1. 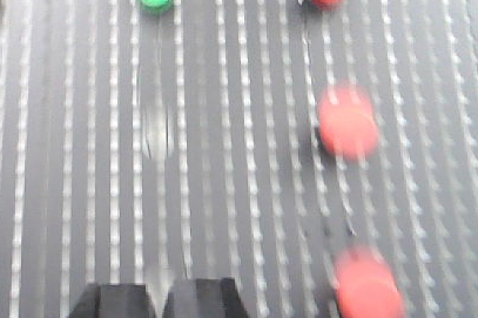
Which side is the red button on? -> right
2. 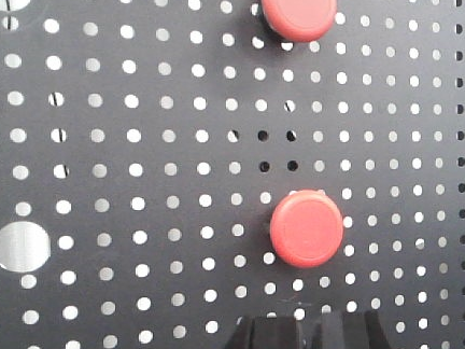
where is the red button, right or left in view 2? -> right
